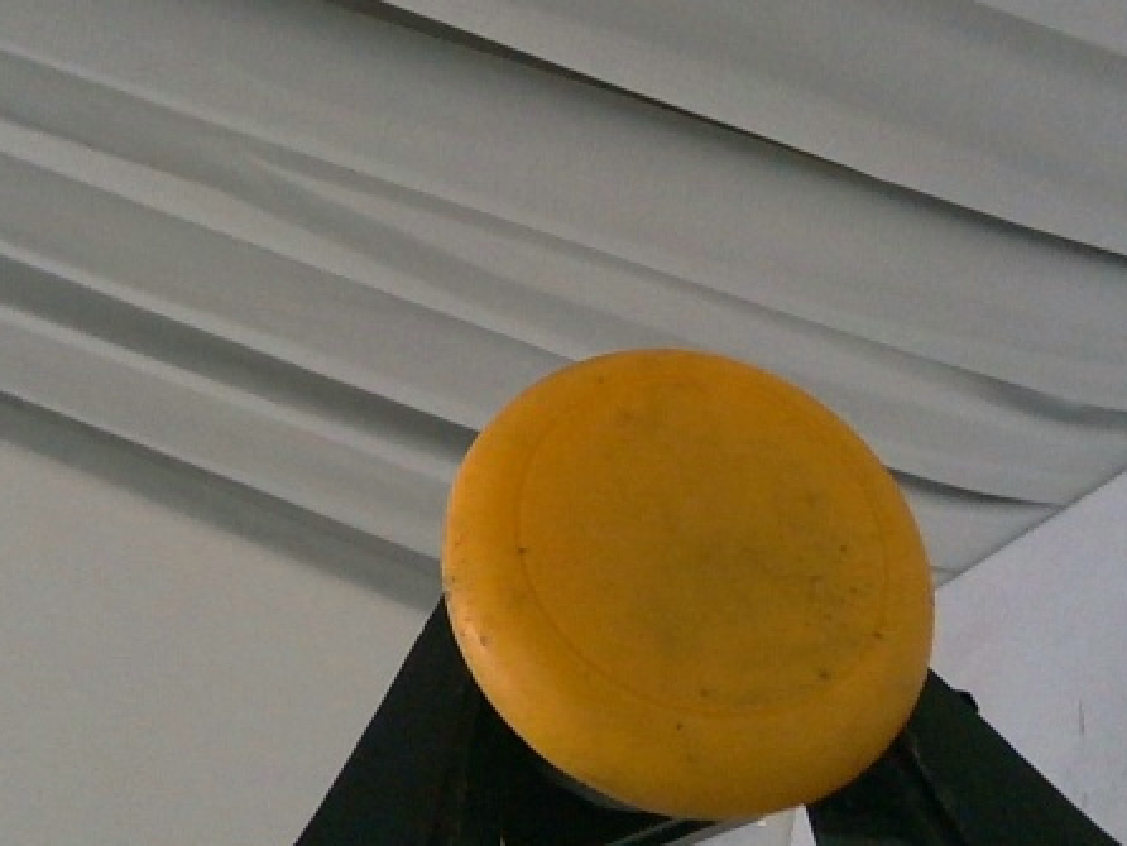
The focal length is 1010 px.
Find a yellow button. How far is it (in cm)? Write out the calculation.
Location: (686, 577)
Endpoints: (445, 584), (928, 584)
Apparent size = 928 − 445 = 483 px
Actual size ≈ 3.5 cm
Distance from the camera = focal length × actual size / apparent size = 1010 × 3.5 / 483 = 7.3 cm
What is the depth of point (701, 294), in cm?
51.2
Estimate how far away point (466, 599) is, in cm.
7.1
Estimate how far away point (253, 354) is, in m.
0.667
